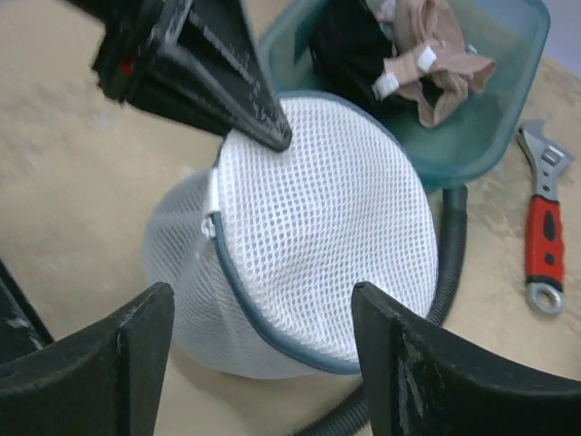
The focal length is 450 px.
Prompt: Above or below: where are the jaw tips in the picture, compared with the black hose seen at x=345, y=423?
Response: above

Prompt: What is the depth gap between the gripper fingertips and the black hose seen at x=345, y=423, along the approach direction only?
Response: about 2.0 centimetres

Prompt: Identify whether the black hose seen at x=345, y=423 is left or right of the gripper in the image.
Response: right

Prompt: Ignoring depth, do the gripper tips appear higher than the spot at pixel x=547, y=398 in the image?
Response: yes

